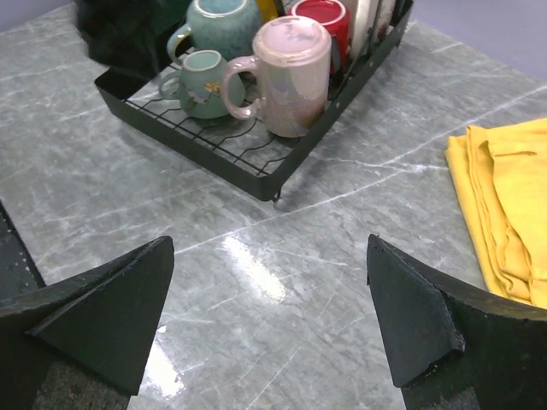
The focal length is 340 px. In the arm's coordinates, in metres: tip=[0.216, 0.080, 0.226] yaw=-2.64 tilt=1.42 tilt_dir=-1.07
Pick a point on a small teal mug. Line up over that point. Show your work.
Small teal mug: at (198, 79)
Going straight down, the gripper lands at: (286, 335)
Error right in the picture ~ -0.107 m
Error up in the picture ~ 0.294 m
Picture right, in the arm's axes = (cos(yaw), sin(yaw)) = (cos(-2.64), sin(-2.64)) = (-0.877, -0.481)
Picture up, in the arm's axes = (-sin(yaw), cos(yaw)) = (0.481, -0.877)
Move = error right * picture right + error up * picture up = -0.107 * (-0.877, -0.481) + 0.294 * (0.481, -0.877) = (0.235, -0.206) m
Goal = tip + move = (0.216, 0.080) + (0.235, -0.206) = (0.451, -0.126) m
Length of the move = sqrt(0.235**2 + (-0.206)**2) = 0.313 m
Lined up before moving (within 0.02 m)? 0.313 >= 0.02, so no
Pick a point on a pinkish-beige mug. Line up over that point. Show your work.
Pinkish-beige mug: at (289, 63)
Going straight down, the gripper lands at: (286, 335)
Error right in the picture ~ 0.010 m
Error up in the picture ~ 0.241 m
Picture right, in the arm's axes = (cos(yaw), sin(yaw)) = (cos(-2.64), sin(-2.64)) = (-0.877, -0.481)
Picture up, in the arm's axes = (-sin(yaw), cos(yaw)) = (0.481, -0.877)
Move = error right * picture right + error up * picture up = 0.010 * (-0.877, -0.481) + 0.241 * (0.481, -0.877) = (0.107, -0.216) m
Goal = tip + move = (0.216, 0.080) + (0.107, -0.216) = (0.323, -0.136) m
Length of the move = sqrt(0.107**2 + (-0.216)**2) = 0.241 m
Lined up before moving (within 0.02 m)? 0.241 >= 0.02, so no
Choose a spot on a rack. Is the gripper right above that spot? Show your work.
Rack: at (238, 149)
Going straight down, the gripper lands at: (286, 335)
Error right in the picture ~ -0.065 m
Error up in the picture ~ 0.240 m
Picture right, in the arm's axes = (cos(yaw), sin(yaw)) = (cos(-2.64), sin(-2.64)) = (-0.877, -0.481)
Picture up, in the arm's axes = (-sin(yaw), cos(yaw)) = (0.481, -0.877)
Move = error right * picture right + error up * picture up = -0.065 * (-0.877, -0.481) + 0.240 * (0.481, -0.877) = (0.172, -0.179) m
Goal = tip + move = (0.216, 0.080) + (0.172, -0.179) = (0.388, -0.099) m
Length of the move = sqrt(0.172**2 + (-0.179)**2) = 0.248 m
Lined up (within 0.02 m)? 0.248 >= 0.02, so no
